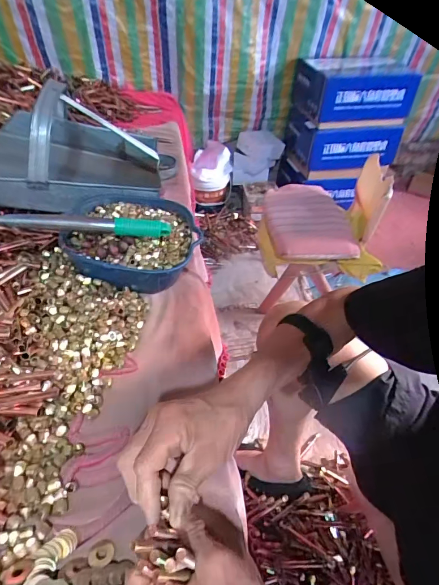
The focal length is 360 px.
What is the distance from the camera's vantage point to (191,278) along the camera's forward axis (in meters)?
0.655

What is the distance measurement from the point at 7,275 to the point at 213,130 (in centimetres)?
141.6

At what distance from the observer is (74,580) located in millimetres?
326

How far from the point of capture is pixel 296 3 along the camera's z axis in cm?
153.8

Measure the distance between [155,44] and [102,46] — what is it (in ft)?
0.702

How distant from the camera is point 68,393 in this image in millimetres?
463

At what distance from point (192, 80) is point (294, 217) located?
0.902 m

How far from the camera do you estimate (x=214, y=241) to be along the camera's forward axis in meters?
1.534

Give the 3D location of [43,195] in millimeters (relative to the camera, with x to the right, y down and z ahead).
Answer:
(-336, -185, 686)

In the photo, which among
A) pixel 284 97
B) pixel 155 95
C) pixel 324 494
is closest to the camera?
pixel 324 494

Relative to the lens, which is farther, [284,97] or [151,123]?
[284,97]

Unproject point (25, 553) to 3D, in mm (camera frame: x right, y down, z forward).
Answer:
(-189, 253, 349)

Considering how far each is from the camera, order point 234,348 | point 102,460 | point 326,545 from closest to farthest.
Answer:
point 102,460 → point 326,545 → point 234,348

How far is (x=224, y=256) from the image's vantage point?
4.842ft

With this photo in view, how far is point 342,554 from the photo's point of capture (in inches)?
27.18

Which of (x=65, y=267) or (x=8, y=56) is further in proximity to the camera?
(x=8, y=56)

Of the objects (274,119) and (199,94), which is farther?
(274,119)

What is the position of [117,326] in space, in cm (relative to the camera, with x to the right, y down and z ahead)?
(-15.3, 5.1, 54.3)

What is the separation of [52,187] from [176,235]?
26.4 cm

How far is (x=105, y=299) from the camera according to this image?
557 mm

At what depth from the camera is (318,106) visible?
1.473 meters

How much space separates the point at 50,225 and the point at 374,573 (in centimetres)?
84.0

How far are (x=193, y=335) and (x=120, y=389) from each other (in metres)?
0.138
